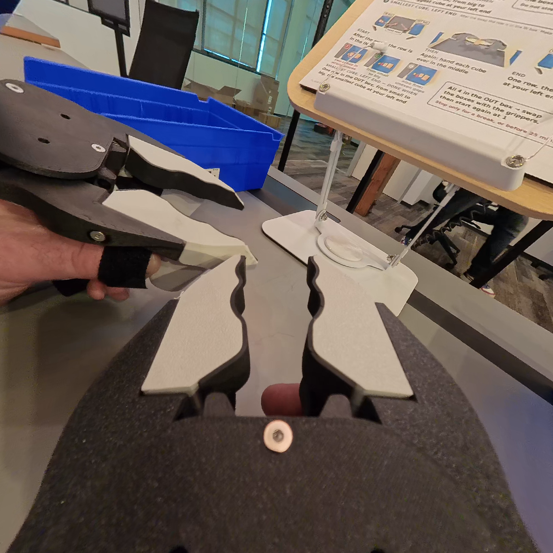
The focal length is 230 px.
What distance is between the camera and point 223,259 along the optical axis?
146 millimetres

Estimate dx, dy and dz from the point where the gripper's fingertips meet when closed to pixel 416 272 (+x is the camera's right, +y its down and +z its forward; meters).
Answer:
(0.236, 0.004, 0.248)

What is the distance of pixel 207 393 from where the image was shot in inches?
2.52

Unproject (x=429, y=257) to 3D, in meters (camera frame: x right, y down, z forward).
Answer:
(1.543, -0.190, 2.338)

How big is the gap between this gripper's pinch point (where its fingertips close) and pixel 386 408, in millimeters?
99

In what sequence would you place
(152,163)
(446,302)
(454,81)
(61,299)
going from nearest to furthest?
(152,163) → (61,299) → (454,81) → (446,302)

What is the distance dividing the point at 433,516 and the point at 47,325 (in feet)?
0.745

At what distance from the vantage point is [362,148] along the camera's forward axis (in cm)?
364.5

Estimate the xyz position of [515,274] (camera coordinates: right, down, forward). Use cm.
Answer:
(275.7, -2.2, 267.7)

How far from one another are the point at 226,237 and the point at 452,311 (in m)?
0.348

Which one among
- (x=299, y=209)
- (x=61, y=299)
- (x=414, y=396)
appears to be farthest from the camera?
(x=299, y=209)

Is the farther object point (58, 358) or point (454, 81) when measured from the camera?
point (454, 81)

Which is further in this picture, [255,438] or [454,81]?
[454,81]

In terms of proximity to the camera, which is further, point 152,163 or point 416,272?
point 416,272

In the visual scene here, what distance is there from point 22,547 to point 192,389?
3.4 centimetres

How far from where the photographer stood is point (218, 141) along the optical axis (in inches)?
12.69

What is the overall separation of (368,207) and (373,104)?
8.462 feet

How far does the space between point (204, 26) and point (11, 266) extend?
20.963 feet

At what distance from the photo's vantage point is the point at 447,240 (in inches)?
92.44

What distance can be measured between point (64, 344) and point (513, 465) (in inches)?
13.86

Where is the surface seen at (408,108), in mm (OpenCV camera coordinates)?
(134, -170, 235)

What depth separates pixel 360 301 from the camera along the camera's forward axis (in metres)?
0.092

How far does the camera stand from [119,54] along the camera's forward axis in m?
1.325

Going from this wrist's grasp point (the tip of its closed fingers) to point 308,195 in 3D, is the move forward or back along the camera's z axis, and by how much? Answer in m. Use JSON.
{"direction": "forward", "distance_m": 0.381}

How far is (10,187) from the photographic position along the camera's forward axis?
9.0cm

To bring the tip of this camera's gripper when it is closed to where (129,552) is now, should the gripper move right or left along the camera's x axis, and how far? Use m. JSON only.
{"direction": "left", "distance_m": 0.023}

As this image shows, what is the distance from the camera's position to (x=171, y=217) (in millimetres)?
130
